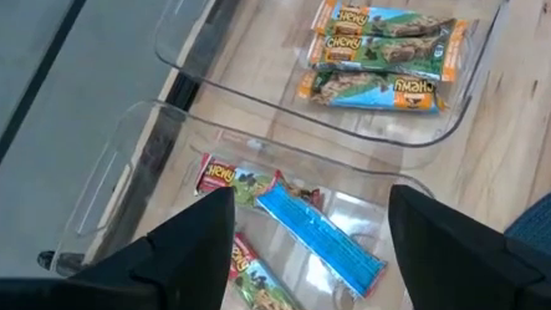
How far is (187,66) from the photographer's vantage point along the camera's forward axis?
1.418 ft

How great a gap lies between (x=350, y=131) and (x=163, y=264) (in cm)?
32.4

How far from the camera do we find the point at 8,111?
1.80 meters

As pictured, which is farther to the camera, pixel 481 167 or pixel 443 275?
pixel 481 167

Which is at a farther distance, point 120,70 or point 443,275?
point 120,70

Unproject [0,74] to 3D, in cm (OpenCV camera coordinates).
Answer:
(-130.8, -38.5, 189.0)

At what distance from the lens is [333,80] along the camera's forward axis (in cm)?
37.1

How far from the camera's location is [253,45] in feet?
1.42

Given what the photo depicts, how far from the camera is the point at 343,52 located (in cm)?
37.7

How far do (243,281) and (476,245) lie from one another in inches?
11.83

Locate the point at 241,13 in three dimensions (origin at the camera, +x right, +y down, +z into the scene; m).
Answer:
(-0.038, -0.161, 0.450)

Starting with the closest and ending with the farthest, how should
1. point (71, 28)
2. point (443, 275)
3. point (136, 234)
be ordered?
point (443, 275)
point (136, 234)
point (71, 28)

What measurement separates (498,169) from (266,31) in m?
0.26

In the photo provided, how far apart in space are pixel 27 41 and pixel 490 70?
6.946 ft

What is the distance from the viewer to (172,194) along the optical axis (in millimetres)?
413

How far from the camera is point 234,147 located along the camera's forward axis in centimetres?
40.7

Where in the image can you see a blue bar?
(319, 237)

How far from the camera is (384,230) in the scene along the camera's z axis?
34.2 cm
